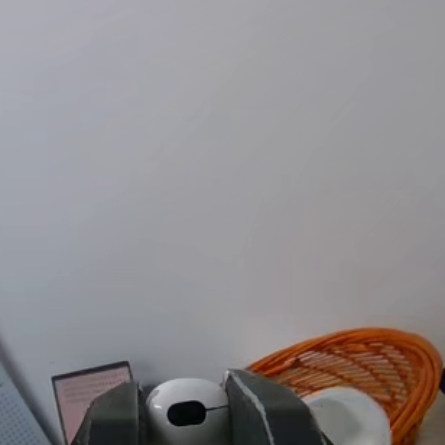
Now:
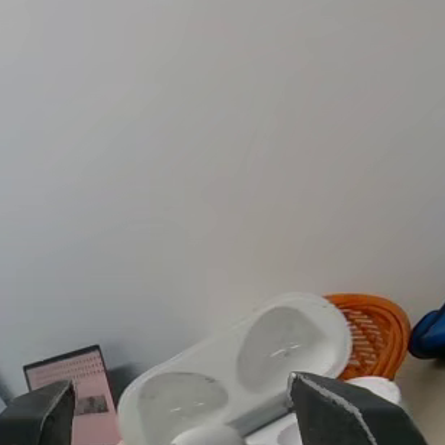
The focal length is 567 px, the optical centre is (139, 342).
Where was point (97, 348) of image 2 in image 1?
[126, 365]
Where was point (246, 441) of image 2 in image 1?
moved
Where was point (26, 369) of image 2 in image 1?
[55, 379]
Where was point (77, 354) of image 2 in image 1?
[106, 369]
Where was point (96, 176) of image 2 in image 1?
[134, 198]
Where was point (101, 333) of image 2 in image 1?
[130, 350]
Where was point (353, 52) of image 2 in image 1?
[397, 92]
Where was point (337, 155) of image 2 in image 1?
[376, 190]
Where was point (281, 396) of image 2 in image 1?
out of view
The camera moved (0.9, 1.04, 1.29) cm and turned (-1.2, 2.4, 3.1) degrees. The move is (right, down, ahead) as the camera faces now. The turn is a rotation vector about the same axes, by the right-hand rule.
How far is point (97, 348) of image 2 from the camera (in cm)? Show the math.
Match in image 1: (126, 365)
Lens distortion: small
Without the rotation = (126, 365) rotated by (1.2, -2.4, -3.1) degrees = (103, 354)
Disparity in x = 103 - 97 = 6 px, too small to triangulate
Depth by eye ≈ 98.9 cm
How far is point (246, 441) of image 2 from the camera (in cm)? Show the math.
Match in image 1: it moved, so can't triangulate
Depth by eye ≈ 11.3 cm
